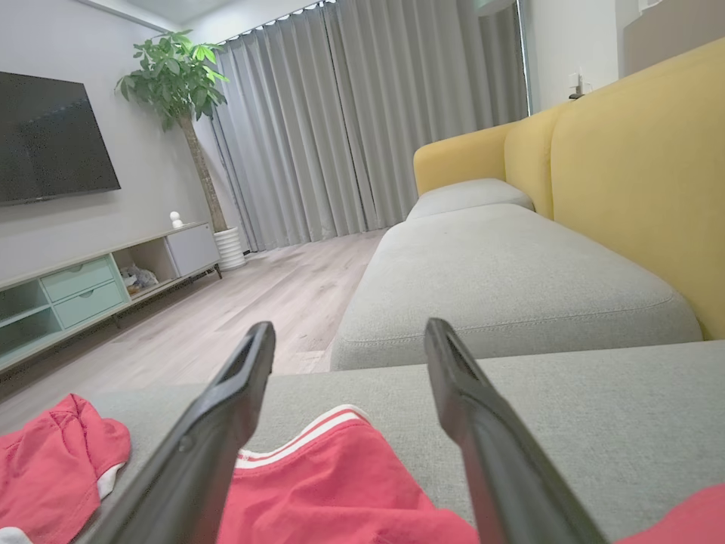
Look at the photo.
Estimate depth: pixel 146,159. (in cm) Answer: 294.5 centimeters
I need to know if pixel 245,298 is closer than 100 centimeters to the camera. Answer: no
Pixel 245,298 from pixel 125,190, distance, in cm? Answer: 133.1 centimeters
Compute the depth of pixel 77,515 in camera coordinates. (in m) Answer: 0.260 meters
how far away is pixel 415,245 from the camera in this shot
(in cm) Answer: 102.3 centimeters
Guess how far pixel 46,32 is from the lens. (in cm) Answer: 230.6 centimeters
